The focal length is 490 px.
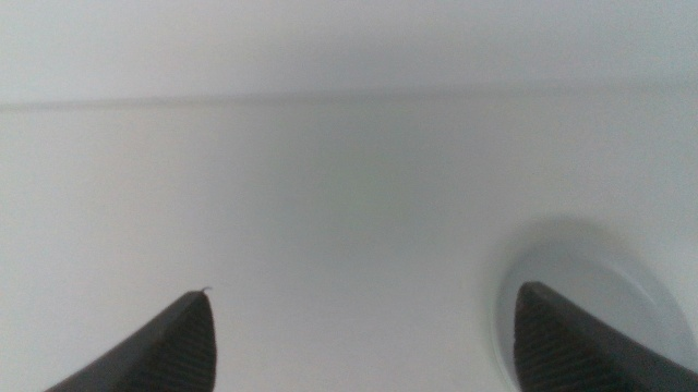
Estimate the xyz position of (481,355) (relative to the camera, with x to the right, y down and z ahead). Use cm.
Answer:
(10.9, 13.5, 42.5)

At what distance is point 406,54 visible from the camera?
513mm

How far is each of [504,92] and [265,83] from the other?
270 millimetres

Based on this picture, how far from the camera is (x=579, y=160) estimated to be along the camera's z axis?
538 millimetres

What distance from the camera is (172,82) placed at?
487 millimetres

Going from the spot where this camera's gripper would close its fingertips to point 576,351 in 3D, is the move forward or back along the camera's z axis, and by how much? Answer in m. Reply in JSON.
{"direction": "back", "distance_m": 0.029}

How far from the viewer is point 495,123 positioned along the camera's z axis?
1.792 feet

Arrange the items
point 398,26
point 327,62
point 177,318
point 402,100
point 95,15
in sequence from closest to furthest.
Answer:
point 177,318 → point 95,15 → point 398,26 → point 327,62 → point 402,100

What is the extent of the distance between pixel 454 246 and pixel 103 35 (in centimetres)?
36.2

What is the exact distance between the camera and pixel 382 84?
0.55m

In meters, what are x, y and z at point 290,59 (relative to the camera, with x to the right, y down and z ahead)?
(-0.063, -0.137, 0.487)

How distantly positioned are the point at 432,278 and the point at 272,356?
6.20 inches

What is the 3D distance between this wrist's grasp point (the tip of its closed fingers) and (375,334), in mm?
315

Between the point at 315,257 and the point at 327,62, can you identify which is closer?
the point at 315,257

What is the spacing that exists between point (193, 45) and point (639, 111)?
1.633 feet

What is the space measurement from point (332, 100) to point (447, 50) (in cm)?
13.2

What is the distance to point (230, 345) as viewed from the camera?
40.4 centimetres

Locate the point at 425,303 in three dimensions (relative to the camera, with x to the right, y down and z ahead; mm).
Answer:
(64, 94, 440)

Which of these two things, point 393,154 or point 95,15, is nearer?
point 95,15

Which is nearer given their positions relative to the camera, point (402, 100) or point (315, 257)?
point (315, 257)

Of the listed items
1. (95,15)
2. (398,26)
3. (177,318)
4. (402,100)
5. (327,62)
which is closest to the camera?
(177,318)

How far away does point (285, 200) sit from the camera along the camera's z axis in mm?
471

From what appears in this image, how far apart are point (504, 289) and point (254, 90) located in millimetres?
319

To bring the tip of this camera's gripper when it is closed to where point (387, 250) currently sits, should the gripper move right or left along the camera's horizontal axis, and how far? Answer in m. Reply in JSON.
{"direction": "right", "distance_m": 0.027}

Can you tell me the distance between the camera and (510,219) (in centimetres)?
49.4

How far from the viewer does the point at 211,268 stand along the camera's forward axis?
43.2 centimetres

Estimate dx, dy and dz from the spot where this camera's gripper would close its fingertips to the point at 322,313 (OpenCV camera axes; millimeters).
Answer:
(-31, 70, 306)
